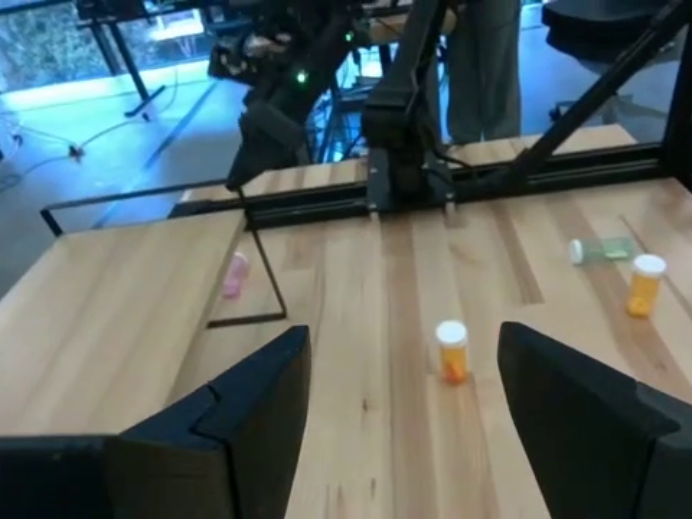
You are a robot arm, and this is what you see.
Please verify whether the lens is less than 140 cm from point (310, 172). Yes
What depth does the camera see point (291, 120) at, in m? Close to 0.422 m.
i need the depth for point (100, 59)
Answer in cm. About 421.7 cm.
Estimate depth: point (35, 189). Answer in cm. Roughly 311.9 cm.
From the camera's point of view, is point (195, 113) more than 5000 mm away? No
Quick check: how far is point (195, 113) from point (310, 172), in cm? About 331.3 cm.
